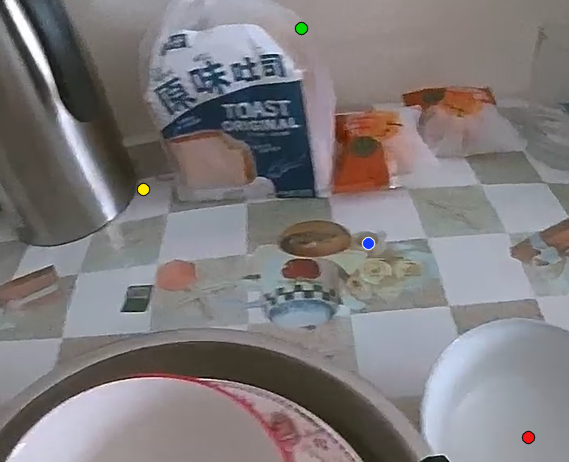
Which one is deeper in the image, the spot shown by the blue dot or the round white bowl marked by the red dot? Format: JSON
{"estimate": "spot shown by the blue dot"}
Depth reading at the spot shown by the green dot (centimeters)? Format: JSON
{"estimate_cm": 34.9}
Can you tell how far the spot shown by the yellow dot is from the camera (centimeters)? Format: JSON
{"estimate_cm": 44.1}
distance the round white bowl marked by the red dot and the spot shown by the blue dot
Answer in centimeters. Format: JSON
{"estimate_cm": 18.0}
